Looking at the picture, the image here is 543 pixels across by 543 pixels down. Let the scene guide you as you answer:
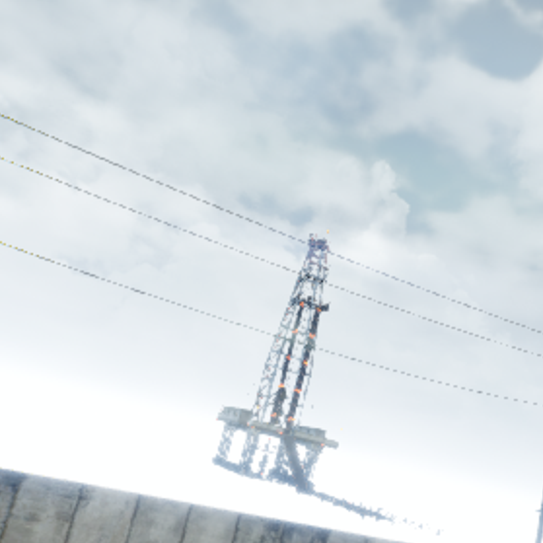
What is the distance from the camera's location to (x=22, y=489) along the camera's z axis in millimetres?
12858

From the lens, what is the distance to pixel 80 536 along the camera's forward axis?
13.1 m

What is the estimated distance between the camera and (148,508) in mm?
13732

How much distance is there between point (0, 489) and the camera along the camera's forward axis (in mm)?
12714

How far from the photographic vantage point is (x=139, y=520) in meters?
13.6

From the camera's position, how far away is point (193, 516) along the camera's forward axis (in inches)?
554

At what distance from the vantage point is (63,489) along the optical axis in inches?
517

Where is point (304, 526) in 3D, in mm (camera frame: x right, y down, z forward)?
(892, 6487, 15076)

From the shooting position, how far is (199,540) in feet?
46.1

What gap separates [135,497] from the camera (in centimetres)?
1366
